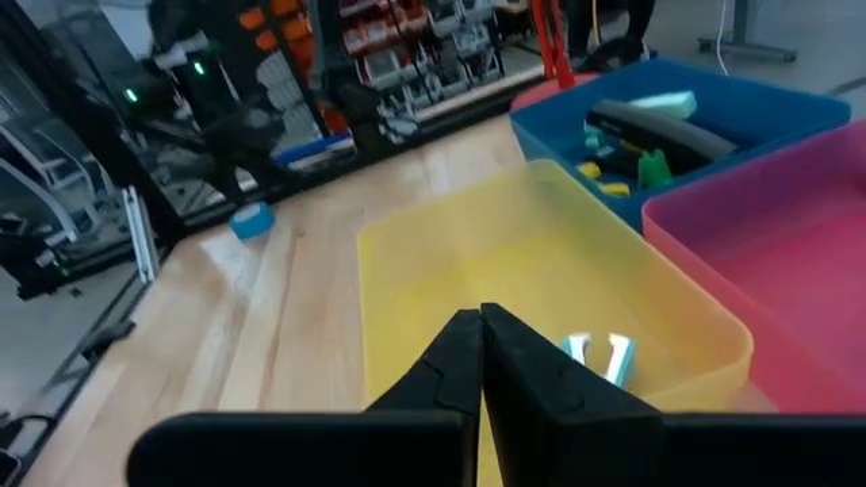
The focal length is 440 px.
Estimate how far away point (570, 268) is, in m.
0.364
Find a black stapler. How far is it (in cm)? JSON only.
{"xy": [693, 148], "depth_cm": 36.9}
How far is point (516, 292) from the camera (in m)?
0.363
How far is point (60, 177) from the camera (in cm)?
338.6
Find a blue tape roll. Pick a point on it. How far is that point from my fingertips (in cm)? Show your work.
Where the fingertips would meet: at (478, 320), depth ≈ 10.9 cm
Blue tape roll: at (251, 222), depth ≈ 63.1 cm
Ahead = object depth - fingertip depth = 63.1 - 10.9 = 52.2 cm
Right of the fingertips ≈ -27.7 cm
Down from the fingertips ≈ -5.2 cm
Distance = sqrt(ahead^2 + right^2 + down^2) = sqrt(52.2^2 + (-27.7)^2 + (-5.2)^2) = 59.3 cm
